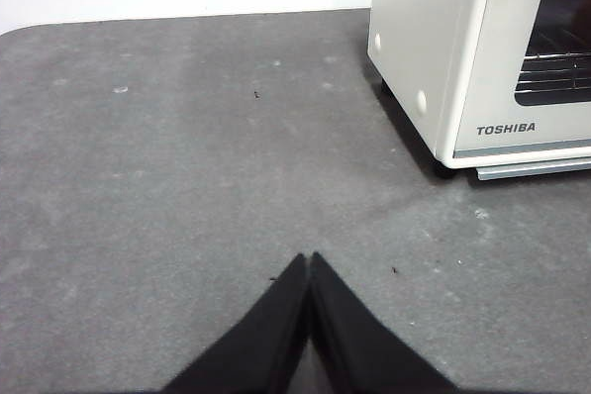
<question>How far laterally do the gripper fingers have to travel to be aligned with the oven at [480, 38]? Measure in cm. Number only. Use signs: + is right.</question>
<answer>10.0</answer>
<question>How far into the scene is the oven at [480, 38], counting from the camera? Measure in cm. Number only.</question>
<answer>26.8</answer>
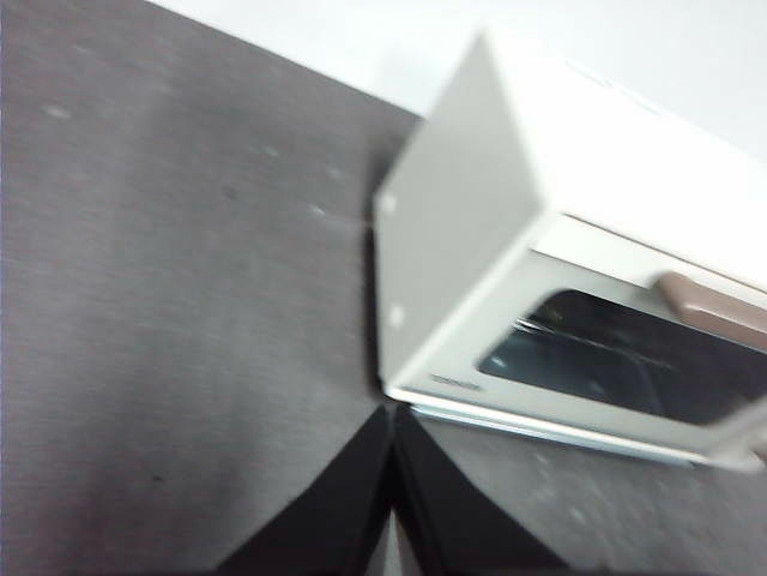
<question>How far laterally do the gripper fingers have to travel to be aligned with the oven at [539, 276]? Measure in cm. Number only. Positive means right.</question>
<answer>7.6</answer>
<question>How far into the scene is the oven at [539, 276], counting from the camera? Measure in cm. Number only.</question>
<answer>28.5</answer>
